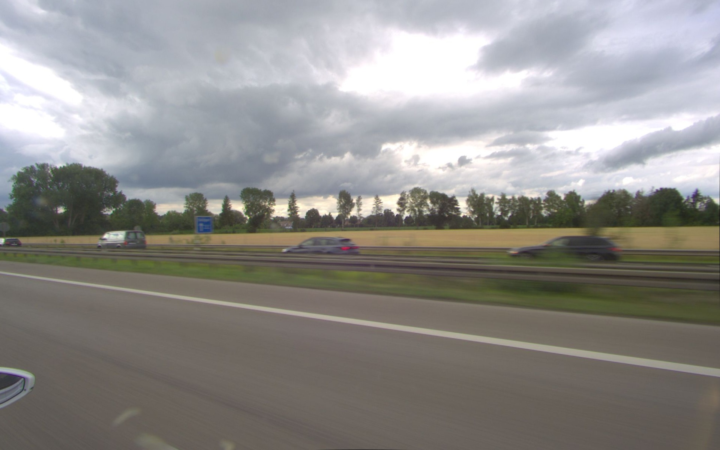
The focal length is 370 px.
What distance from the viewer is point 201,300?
8710 mm

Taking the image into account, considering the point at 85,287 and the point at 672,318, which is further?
the point at 85,287

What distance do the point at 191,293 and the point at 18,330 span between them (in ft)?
13.2

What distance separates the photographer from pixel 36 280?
1267cm

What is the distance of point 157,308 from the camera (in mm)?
7753

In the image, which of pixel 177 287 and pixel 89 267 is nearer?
pixel 177 287

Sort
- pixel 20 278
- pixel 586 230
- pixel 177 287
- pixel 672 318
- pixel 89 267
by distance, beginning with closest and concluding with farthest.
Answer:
pixel 672 318 → pixel 177 287 → pixel 20 278 → pixel 89 267 → pixel 586 230

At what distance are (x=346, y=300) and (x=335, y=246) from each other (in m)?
10.3

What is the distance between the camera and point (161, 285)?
11253 mm

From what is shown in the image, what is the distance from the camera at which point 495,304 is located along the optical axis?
8.02 m

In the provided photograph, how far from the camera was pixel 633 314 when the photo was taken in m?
6.81

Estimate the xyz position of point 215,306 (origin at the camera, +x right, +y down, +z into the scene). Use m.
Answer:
(-3.09, 1.54, 7.86)

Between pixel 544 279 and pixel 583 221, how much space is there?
1874 cm

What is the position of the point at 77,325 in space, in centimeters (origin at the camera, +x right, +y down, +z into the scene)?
(-478, 152, 621)

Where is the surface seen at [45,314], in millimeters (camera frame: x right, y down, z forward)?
(-6095, 1541, 7113)

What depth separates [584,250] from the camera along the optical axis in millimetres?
17301

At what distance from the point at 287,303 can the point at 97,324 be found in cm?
348

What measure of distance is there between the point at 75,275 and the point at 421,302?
13522 mm

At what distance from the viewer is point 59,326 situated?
245 inches

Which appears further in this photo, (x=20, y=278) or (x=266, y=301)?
(x=20, y=278)

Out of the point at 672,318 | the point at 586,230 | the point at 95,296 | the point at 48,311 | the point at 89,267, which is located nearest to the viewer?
the point at 672,318

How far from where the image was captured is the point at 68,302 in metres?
8.40

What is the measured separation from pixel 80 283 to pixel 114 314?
657cm
